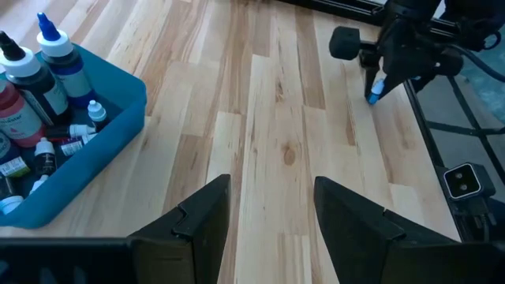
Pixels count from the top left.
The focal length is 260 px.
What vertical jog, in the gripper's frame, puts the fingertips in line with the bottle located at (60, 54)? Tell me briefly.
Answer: It's 5.4 cm up in the gripper's frame.
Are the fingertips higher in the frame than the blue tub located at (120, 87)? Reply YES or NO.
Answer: NO.
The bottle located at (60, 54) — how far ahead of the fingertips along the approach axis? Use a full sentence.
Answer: The approach-axis offset between the TCP and the bottle located at (60, 54) is 18.8 cm.
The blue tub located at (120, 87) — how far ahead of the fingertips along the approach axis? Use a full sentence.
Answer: The approach-axis offset between the TCP and the blue tub located at (120, 87) is 22.4 cm.
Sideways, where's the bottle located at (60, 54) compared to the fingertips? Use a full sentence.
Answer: In the left-right direction, the bottle located at (60, 54) is displaced from the claw by 21.7 cm to the left.
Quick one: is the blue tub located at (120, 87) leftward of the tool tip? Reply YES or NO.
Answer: YES
